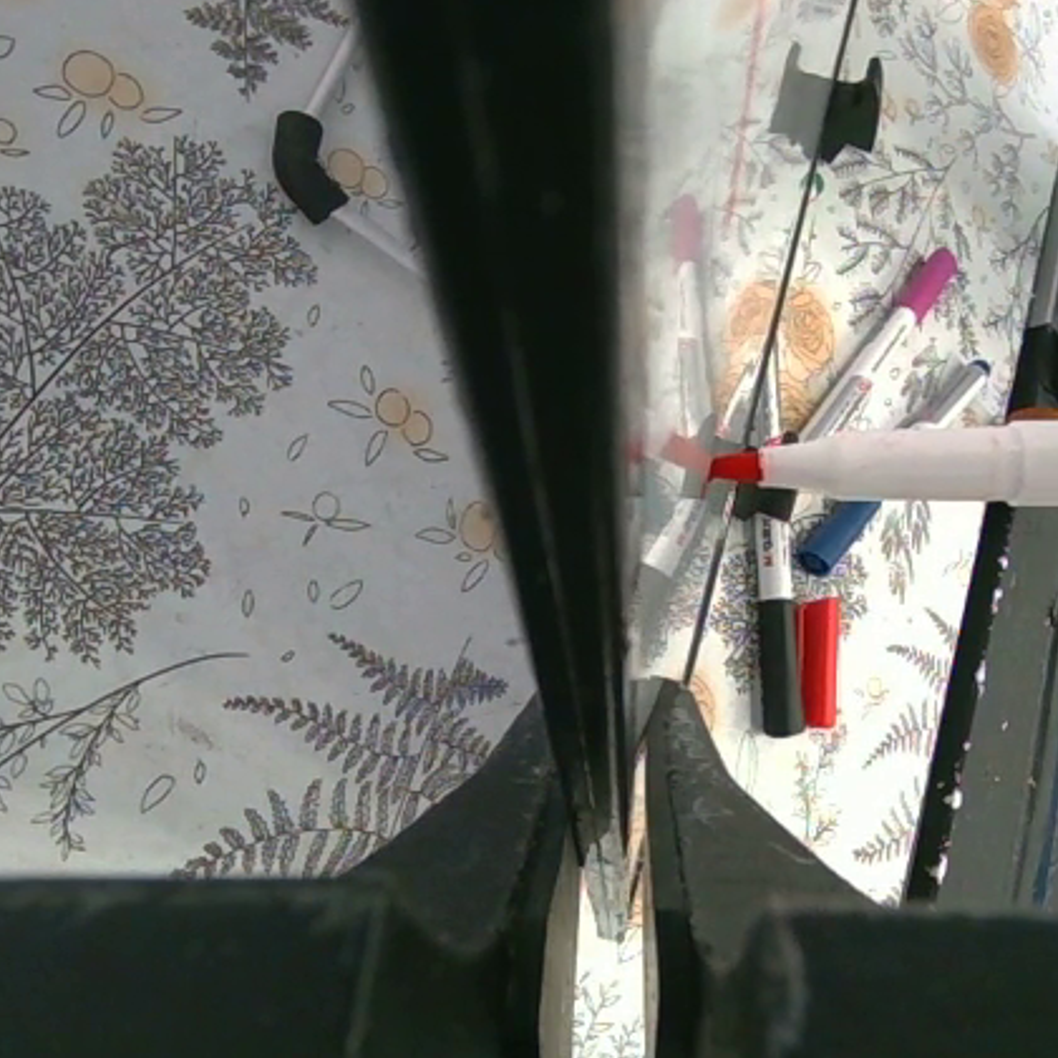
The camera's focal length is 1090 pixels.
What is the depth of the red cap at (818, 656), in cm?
33.7
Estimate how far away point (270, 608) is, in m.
0.24
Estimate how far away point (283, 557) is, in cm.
24.3
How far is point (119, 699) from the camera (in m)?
0.22
